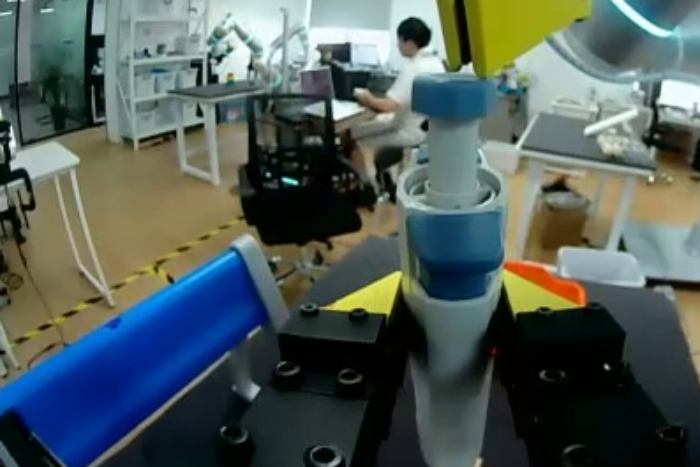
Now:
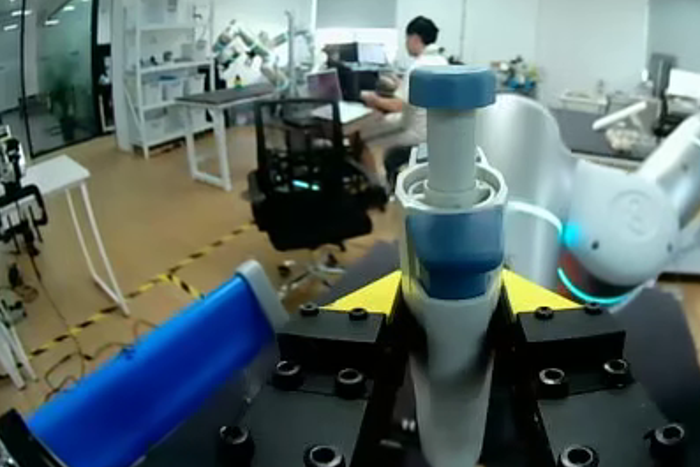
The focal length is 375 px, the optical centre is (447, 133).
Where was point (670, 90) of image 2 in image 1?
[661, 100]
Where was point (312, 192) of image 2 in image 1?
[302, 189]
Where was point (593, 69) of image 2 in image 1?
[584, 77]
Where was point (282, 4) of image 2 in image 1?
[277, 1]
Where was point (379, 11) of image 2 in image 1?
[373, 12]
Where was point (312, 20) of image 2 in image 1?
[307, 18]
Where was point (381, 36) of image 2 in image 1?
[375, 37]
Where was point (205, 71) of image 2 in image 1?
[198, 65]
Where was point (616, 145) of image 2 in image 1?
[607, 150]
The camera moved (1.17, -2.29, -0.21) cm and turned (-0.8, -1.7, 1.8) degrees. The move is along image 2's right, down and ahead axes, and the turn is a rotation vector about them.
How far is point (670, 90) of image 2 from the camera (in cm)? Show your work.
Match in image 1: (661, 100)
Lens distortion: too large to triangulate
Estimated depth ≈ 442.5 cm
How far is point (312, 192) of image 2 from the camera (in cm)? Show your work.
Match in image 1: (302, 189)
Lens distortion: too large to triangulate
Estimated depth ≈ 174.9 cm
